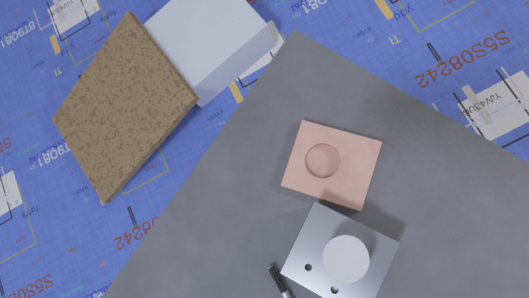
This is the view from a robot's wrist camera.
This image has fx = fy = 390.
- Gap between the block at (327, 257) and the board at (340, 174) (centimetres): 0.4
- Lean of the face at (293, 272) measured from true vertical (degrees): 90
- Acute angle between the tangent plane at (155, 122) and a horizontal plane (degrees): 17
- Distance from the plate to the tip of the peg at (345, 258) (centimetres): 3.3
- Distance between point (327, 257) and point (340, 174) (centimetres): 9.5
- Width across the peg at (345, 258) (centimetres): 3.3
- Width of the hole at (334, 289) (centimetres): 0.7
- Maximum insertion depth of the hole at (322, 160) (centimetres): 0.8
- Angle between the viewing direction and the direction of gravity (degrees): 17
